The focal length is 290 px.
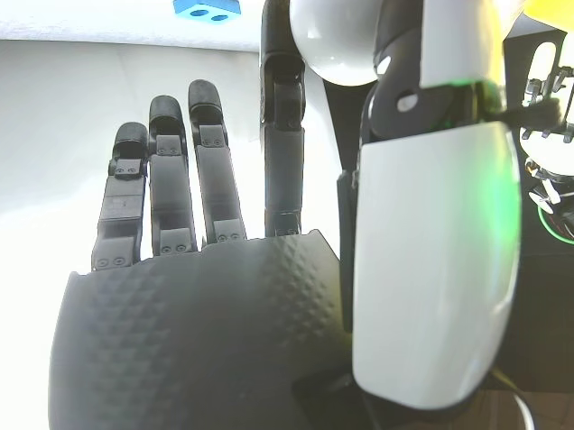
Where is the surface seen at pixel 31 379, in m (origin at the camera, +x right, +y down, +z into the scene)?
(-0.262, 0.168, 0.267)

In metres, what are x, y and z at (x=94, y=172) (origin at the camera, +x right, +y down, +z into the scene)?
(-0.227, -0.050, 0.334)

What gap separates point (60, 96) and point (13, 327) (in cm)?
25.5

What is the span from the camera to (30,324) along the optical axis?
0.274 metres

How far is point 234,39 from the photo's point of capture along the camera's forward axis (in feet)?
1.455

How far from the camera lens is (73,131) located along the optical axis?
0.326 metres

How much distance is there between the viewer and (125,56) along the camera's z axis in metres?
0.380

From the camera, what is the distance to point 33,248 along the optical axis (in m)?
0.284

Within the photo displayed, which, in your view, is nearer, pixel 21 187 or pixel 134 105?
pixel 21 187

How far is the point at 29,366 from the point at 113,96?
0.320 meters

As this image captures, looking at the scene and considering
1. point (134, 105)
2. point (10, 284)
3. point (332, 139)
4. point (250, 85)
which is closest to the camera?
point (10, 284)

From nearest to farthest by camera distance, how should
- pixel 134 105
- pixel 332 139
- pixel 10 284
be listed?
pixel 10 284, pixel 134 105, pixel 332 139

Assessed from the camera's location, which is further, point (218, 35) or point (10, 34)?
point (218, 35)

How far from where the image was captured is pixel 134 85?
380mm

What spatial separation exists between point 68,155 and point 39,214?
73 millimetres

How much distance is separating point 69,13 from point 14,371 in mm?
365

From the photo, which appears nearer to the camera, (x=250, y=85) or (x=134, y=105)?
(x=134, y=105)

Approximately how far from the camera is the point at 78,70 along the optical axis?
340 mm

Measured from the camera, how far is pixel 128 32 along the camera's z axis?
0.352 metres

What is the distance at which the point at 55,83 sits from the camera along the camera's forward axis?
1.056ft

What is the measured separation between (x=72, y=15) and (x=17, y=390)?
386 millimetres

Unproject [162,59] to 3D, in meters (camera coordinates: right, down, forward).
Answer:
(-0.178, -0.222, 0.412)

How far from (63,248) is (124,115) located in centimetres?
17.8
